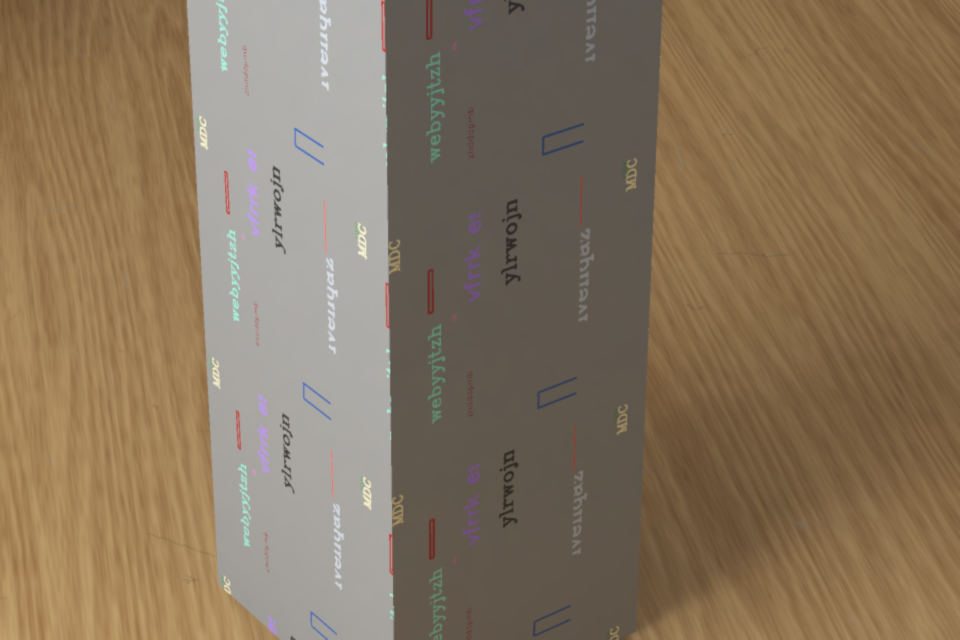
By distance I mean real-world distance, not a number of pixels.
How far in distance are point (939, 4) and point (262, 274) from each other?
44.3cm

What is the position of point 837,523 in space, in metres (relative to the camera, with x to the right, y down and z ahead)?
(0.090, 0.051, 0.672)

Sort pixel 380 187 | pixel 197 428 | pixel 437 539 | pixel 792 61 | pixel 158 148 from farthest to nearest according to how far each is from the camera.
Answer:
pixel 792 61 > pixel 158 148 > pixel 197 428 > pixel 437 539 > pixel 380 187

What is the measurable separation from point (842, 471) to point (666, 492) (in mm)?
47

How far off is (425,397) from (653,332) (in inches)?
8.14

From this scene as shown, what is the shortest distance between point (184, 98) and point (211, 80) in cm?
31.6

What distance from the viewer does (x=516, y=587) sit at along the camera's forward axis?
0.60 metres

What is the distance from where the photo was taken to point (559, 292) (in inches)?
22.35

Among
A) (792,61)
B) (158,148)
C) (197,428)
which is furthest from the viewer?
(792,61)

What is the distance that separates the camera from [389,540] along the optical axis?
0.57 metres

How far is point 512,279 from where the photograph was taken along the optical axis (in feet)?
1.83

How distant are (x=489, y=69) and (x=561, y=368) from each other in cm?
7.9

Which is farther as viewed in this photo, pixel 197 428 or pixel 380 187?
pixel 197 428

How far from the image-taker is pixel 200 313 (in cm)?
76.2

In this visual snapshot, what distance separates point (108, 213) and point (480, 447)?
0.897ft

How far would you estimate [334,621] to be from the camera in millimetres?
602

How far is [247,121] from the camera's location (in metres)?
0.56

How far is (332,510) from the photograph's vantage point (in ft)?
1.92

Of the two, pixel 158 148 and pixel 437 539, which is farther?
pixel 158 148

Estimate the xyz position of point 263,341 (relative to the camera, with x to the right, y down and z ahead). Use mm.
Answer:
(-48, 5, 589)

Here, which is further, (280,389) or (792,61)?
(792,61)

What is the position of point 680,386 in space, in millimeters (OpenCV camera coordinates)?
(55, 18, 729)

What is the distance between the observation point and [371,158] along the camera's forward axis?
52.7 cm
